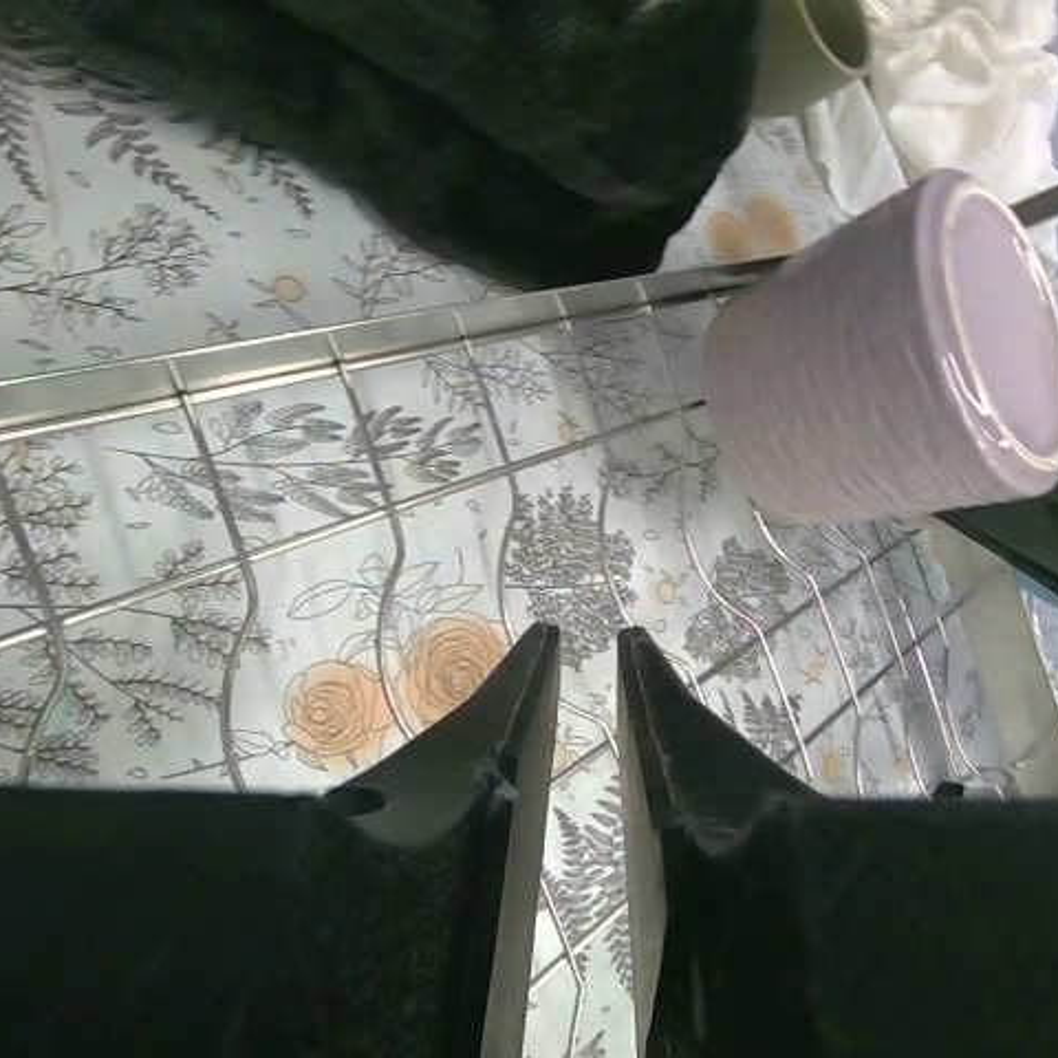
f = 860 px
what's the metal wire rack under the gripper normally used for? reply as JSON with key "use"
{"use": "holding dishes while they drain and dry"}
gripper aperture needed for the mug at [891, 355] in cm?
11.9 cm.
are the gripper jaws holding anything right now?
No, there's nothing between the jaws.
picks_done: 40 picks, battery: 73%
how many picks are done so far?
40 picks
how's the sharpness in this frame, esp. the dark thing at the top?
a bit soft, dark thing is blurry
